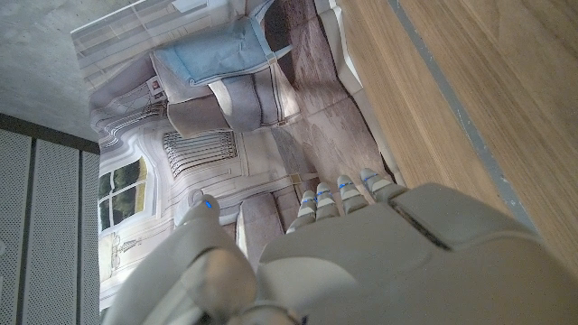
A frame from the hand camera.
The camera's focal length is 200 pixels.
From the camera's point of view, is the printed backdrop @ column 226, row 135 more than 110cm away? no
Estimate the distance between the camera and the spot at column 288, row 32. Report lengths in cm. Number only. 55.2
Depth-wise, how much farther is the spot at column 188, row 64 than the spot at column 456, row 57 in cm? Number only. 39.7
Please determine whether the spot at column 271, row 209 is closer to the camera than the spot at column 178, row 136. yes
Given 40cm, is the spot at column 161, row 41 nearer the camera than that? no
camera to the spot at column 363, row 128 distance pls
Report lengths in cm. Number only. 52.4
